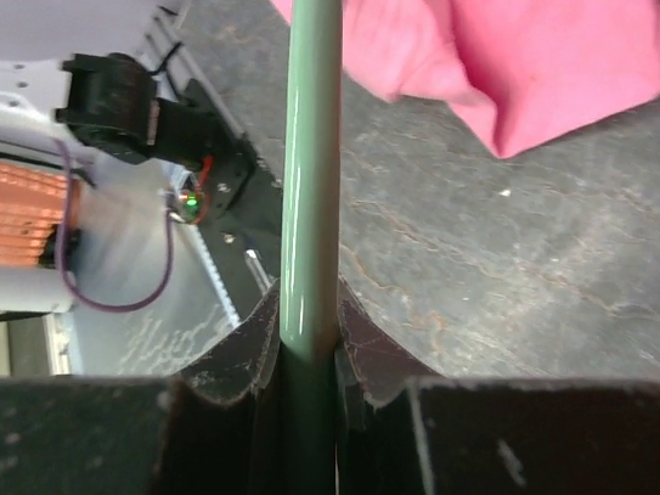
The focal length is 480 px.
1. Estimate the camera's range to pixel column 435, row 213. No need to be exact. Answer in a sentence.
In camera coordinates, pixel column 435, row 213 has a depth of 0.31 m.
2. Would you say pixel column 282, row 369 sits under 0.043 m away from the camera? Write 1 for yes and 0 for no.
0
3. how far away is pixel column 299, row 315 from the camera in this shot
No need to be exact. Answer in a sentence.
Pixel column 299, row 315 has a depth from the camera of 0.09 m.
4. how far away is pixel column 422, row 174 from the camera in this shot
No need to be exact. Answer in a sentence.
The camera sees pixel column 422, row 174 at a depth of 0.32 m.
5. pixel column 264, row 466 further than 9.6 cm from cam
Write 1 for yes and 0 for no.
0
